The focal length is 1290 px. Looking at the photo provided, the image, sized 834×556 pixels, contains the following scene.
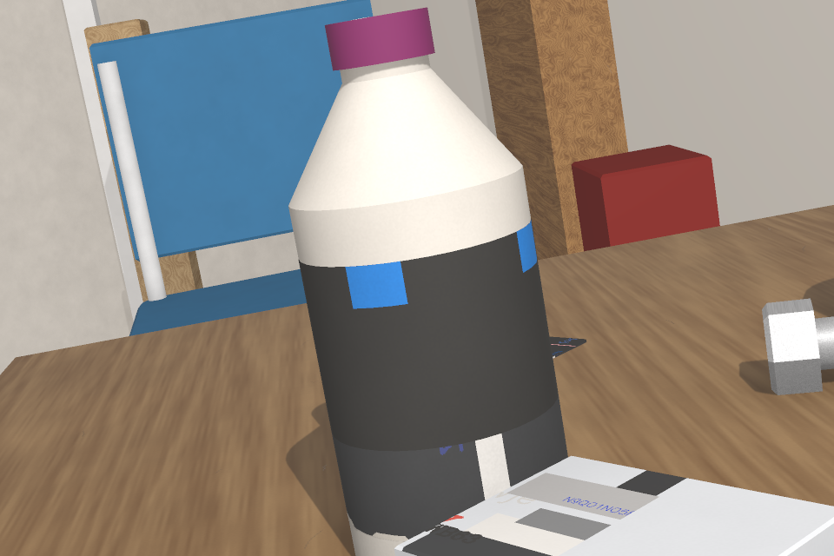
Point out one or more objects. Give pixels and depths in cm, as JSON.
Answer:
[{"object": "bottle", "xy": [420, 292], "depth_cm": 35.0}]

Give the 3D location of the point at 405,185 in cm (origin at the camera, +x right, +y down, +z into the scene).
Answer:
(-0.3, -2.5, 34.7)

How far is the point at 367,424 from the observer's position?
1.197 ft

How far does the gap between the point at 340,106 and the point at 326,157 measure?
0.052ft

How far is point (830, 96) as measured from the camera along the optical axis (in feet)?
10.863

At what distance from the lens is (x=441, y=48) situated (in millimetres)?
3977

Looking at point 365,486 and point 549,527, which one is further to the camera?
point 365,486

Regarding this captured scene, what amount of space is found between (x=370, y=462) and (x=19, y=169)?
9.426 ft

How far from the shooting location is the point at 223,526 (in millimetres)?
447

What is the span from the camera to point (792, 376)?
474 mm

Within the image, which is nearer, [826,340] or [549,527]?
[549,527]

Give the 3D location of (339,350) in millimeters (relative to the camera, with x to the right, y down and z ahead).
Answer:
(-22, 21, 365)

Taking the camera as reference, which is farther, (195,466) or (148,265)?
(148,265)

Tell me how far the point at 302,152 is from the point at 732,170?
1.878m

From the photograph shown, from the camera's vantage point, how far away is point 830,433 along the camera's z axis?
43.6 centimetres

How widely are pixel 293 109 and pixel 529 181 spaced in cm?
140.4

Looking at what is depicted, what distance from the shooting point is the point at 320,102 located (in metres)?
1.948

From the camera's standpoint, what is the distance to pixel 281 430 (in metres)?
0.545
